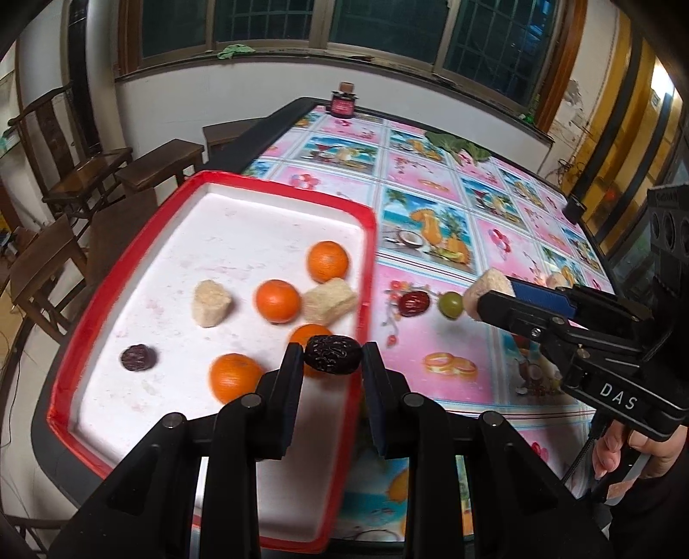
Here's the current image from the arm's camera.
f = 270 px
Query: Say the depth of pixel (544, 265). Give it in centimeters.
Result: 32.0 centimeters
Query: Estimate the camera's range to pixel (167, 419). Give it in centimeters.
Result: 6.5 centimeters
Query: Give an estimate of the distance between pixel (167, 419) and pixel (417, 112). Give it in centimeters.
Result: 148.0 centimeters
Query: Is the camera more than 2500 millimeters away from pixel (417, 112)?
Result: no
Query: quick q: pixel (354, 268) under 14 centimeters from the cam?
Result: no
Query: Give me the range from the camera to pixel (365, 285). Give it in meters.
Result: 0.218 meters
